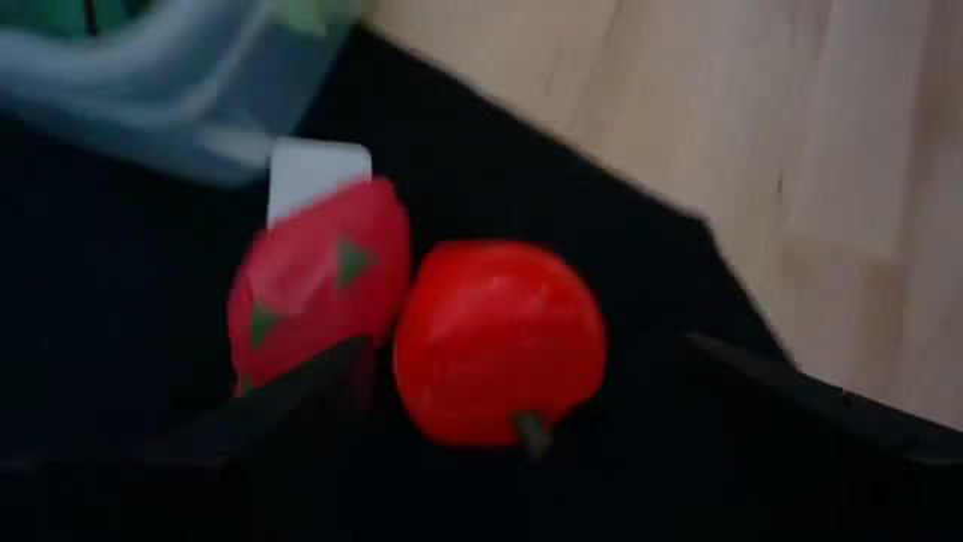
A stop to keep the strawberry at (316, 283) from being dragged toward the gripper should go on which side of the strawberry at (316, 283), left or right, in the camera's view? -> right
When shrinking the frame from the right edge only, which survives the crop longest, the round red tomato at (500, 342) or the strawberry at (316, 283)? -> the strawberry
Counting pixel columns from the left edge, does the round red tomato at (500, 342) sit in a higher-numbered column than the tupperware at (166, 91)? -> yes
If the screen darkens row by row starting at the top, which of the strawberry at (316, 283) or the tupperware at (166, 91) goes dark first? -> the tupperware
